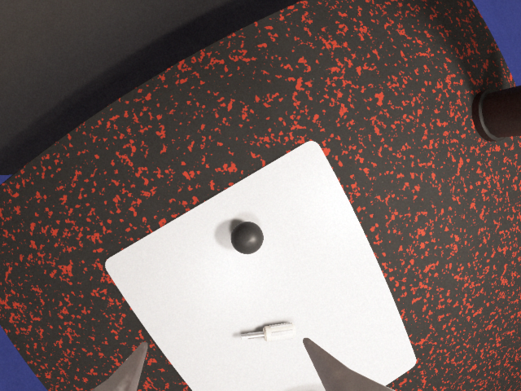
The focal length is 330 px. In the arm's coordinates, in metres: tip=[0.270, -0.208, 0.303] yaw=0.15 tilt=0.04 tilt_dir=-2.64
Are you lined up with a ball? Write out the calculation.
Ball: pixel (247, 238)
Where the gripper would land: (222, 237)
Offset right in the picture ≈ 0.030 m
Offset up in the picture ≈ 0.008 m
Picture right, in the arm's axes = (cos(yaw), sin(yaw)) = (cos(0.15), sin(0.15)) = (0.989, 0.149)
Picture up, in the arm's axes = (-sin(yaw), cos(yaw)) = (-0.149, 0.989)
Move = offset right · picture right + offset up · picture up = 0.030 · (0.989, 0.149) + 0.008 · (-0.149, 0.989) = (0.028, 0.012) m
Goal = tip + move = (0.270, -0.208) + (0.028, 0.012) = (0.298, -0.196) m
Distance to move = √(0.028² + 0.012²) = 0.030 m
Lined up (within 0.02 m)? 0.030 ≥ 0.02, so no
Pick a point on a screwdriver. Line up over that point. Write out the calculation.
Screwdriver: pixel (273, 332)
Where the gripper would land: (222, 237)
Offset right in the picture ≈ 0.073 m
Offset up in the picture ≈ -0.134 m
Picture right, in the arm's axes = (cos(yaw), sin(yaw)) = (cos(0.15), sin(0.15)) = (0.989, 0.149)
Picture up, in the arm's axes = (-sin(yaw), cos(yaw)) = (-0.149, 0.989)
Move = offset right · picture right + offset up · picture up = 0.073 · (0.989, 0.149) + (-0.134) · (-0.149, 0.989) = (0.092, -0.122) m
Goal = tip + move = (0.270, -0.208) + (0.092, -0.122) = (0.362, -0.330) m
Distance to move = √(0.092² + (-0.122)²) = 0.153 m
Already lined up (within 0.02 m)? 0.153 ≥ 0.02, so no
